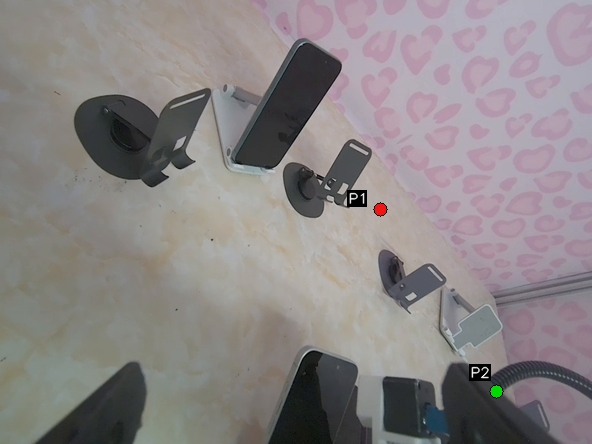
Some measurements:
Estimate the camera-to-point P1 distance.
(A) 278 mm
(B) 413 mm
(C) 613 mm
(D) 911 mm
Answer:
C
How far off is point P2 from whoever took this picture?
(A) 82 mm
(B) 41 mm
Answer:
A
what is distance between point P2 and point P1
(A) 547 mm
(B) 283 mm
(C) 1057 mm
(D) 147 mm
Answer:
A
